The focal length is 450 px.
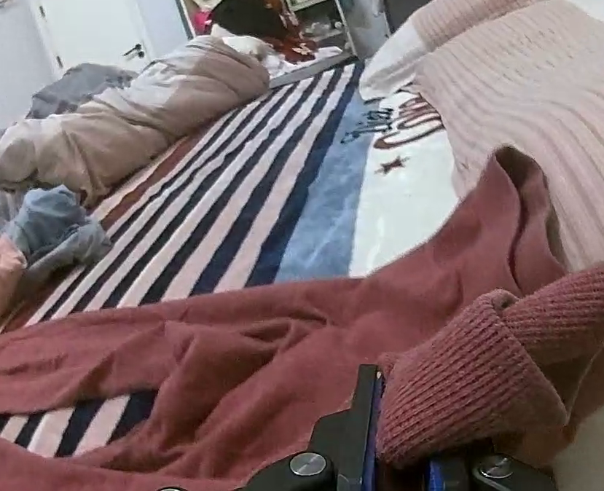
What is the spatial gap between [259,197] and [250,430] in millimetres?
387

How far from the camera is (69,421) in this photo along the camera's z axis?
31.0cm

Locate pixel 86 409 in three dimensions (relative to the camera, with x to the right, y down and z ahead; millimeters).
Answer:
(-179, 126, 314)

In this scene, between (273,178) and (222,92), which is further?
(222,92)

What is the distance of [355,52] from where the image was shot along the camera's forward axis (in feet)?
9.27

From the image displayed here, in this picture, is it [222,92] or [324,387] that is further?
[222,92]

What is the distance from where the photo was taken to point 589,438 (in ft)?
0.46

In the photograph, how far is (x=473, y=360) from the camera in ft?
0.27

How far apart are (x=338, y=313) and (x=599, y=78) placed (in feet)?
0.80

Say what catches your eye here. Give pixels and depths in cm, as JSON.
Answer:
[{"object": "ribbed waistband", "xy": [498, 374], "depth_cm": 7.7}]

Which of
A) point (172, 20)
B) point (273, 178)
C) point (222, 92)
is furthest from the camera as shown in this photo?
point (172, 20)

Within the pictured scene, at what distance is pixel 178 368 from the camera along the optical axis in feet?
0.84

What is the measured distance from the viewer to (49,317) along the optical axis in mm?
516

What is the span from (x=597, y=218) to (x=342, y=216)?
27.8cm

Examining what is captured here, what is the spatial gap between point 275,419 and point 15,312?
1.861 feet

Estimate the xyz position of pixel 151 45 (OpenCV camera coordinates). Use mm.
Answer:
(-1199, -1490, 3037)

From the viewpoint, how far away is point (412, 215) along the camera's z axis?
0.37 m

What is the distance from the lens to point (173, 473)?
0.679 feet
